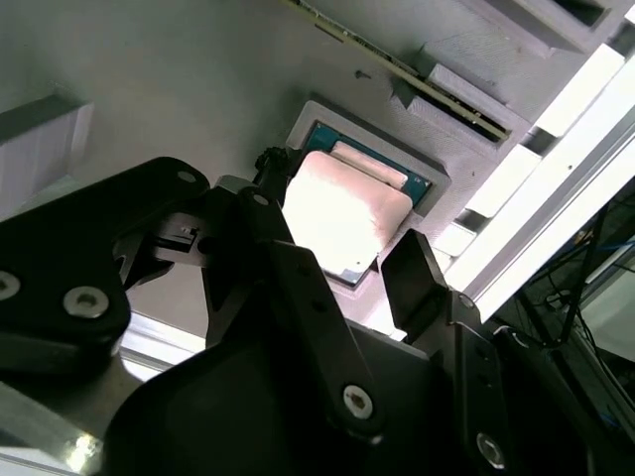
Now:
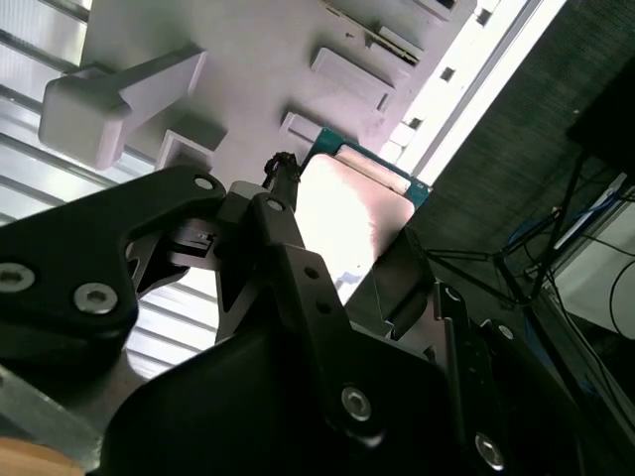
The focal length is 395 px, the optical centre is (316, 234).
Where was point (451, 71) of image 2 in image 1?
[552, 139]
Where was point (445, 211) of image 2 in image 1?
hidden
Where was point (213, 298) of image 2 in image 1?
hidden
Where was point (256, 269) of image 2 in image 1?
on the gripper
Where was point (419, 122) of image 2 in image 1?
[481, 218]
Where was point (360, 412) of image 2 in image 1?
on the gripper
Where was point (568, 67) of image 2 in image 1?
hidden
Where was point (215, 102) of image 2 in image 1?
hidden
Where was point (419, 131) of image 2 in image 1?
[480, 233]
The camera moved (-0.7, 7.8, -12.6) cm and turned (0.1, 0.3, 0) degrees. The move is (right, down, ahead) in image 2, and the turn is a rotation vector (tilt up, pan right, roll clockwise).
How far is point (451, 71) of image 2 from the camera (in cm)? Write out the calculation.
Match in image 1: (552, 139)
Lens distortion: small
Corrected for the turn = (552, 139) rotated by (-0.1, -0.3, 0) degrees = (549, 140)
Parallax in x = 549 − 451 = 98 px
Pixels from centre = 549 − 316 = 233 px
Depth = (focal length × move right − pixels from centre × move ahead) ÷ parallax = (395 × (-0.7) − 233 × (-12.6)) ÷ 98 = (-276.5 − (-2935.8)) ÷ 98 = 2659.3 ÷ 98 = 27.1 cm
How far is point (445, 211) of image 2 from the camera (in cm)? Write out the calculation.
Match in image 1: hidden, so can't triangulate
Depth by eye ≈ 126.8 cm
